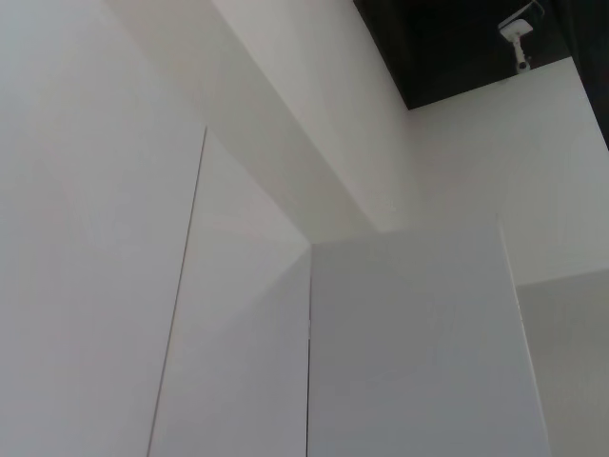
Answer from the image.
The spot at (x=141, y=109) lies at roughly 31.6in from the camera.
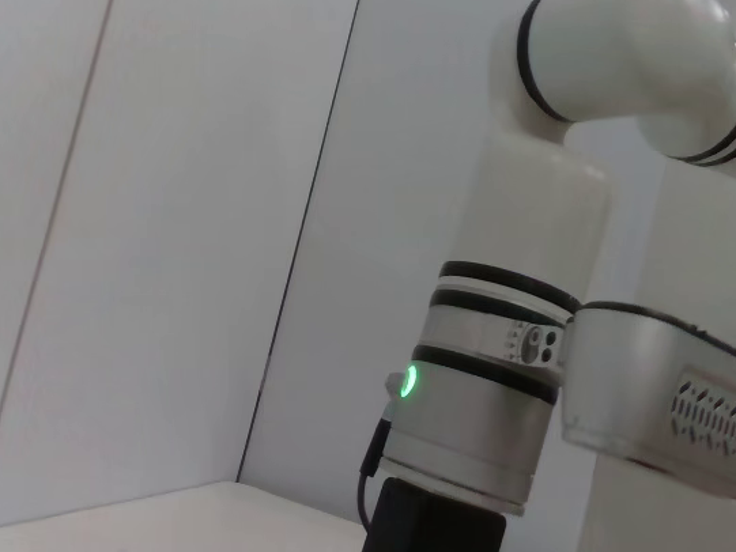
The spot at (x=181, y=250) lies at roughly 31.2in from the camera.
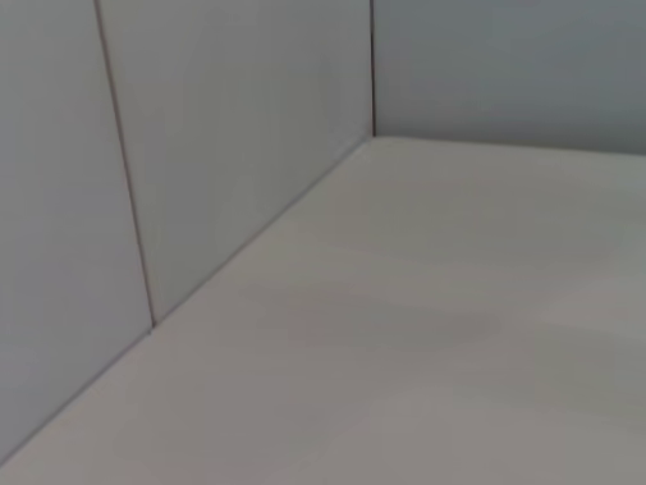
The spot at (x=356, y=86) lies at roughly 29.5in from the camera.
